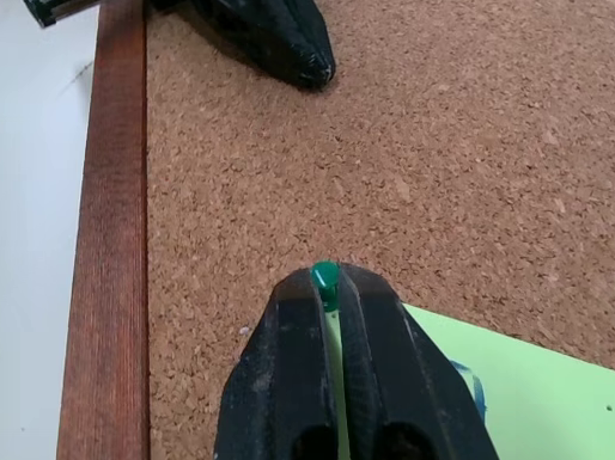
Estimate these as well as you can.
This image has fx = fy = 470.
Input: Estimate how far the spot at (x=190, y=325) lies from the green note at (x=524, y=423) in the physical scene.
Output: Approx. 7.2 centimetres.
Input: Identify whichever of the small green pushpin at (x=323, y=278) and the spot at (x=158, y=160) lies farther from the camera.
Output: The spot at (x=158, y=160).
Input: How much distance separates the camera from the spot at (x=568, y=191)?
Output: Approx. 12.9 centimetres.
Input: Give me the range from the camera to the green note at (x=524, y=423).
Output: Approx. 9.5 centimetres.
Input: How long would a straight line from the spot at (x=568, y=191) to the small green pushpin at (x=323, y=278) be?
Output: Approx. 7.5 centimetres.
Input: please estimate depth for the spot at (x=14, y=323)
Output: Approx. 11.1 centimetres.
Input: is the spot at (x=190, y=325) closer than 5.6 centimetres to the camera
(Y/N)
Output: N.
Input: Tell me how far into the scene the spot at (x=298, y=278) sits, measured from the camera.
Output: Approx. 9.2 centimetres.
